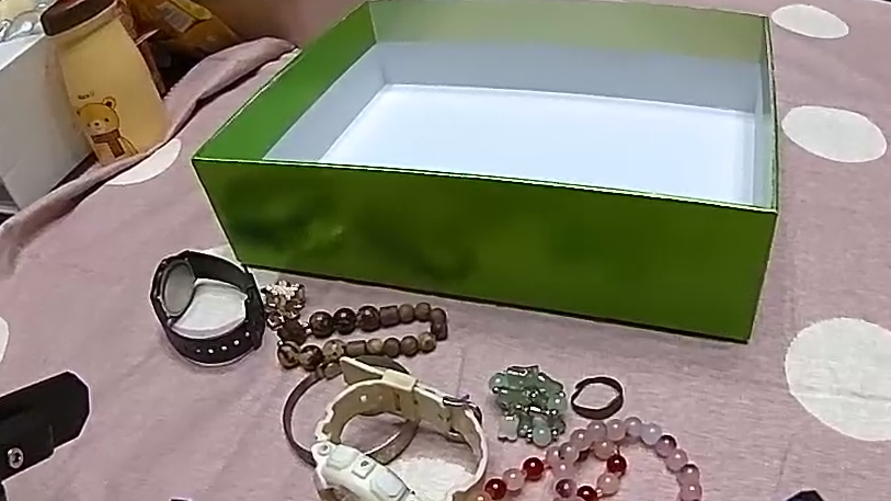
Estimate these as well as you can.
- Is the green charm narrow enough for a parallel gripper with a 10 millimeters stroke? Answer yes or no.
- no
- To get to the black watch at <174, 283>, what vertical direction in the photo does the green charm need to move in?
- up
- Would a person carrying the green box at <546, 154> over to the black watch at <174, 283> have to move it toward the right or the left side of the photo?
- left
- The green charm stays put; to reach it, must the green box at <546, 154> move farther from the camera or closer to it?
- closer
